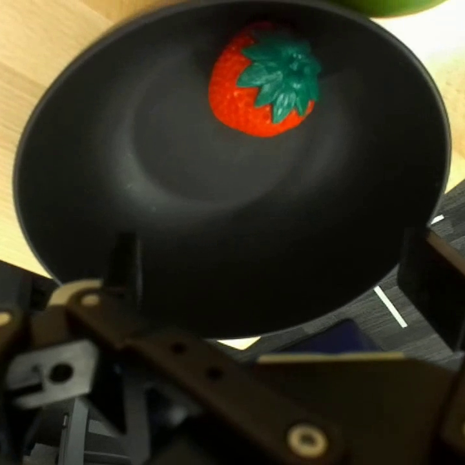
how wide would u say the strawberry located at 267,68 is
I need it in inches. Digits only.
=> 1.8
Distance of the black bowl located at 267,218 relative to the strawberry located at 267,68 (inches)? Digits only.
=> 3.6
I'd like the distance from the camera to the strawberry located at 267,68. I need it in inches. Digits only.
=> 7.5
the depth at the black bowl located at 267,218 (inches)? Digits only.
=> 10.3
